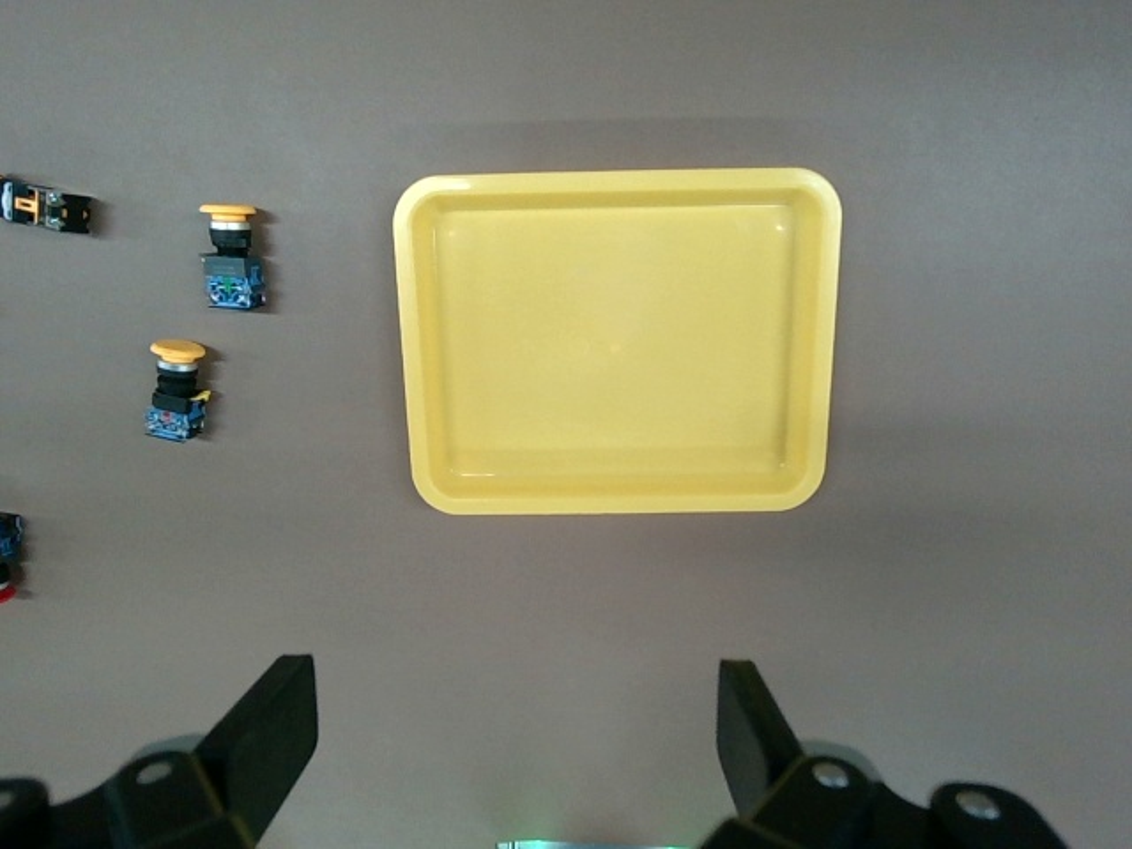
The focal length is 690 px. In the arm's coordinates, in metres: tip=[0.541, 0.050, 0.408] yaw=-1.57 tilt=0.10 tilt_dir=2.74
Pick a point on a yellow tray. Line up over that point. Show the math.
Yellow tray: at (619, 179)
Spot straight below the gripper: (571, 397)
Gap right in the image ≈ 0.038 m
Gap up in the image ≈ 0.167 m
Image right, in the arm's axes = (cos(yaw), sin(yaw)) = (cos(-1.57), sin(-1.57)) = (0.001, -1.000)
Image up, in the arm's axes = (-sin(yaw), cos(yaw)) = (1.000, 0.001)
Move = gap right × image right + gap up × image up = 0.038 × (0.001, -1.000) + 0.167 × (1.000, 0.001) = (0.167, -0.038) m
Goal = tip + move = (0.541, 0.050) + (0.167, -0.038) = (0.708, 0.012) m
Distance to move = √(0.167² + (-0.038)²) = 0.171 m
Lined up to begin with (within 0.02 m)? 0.171 ≥ 0.02, so no
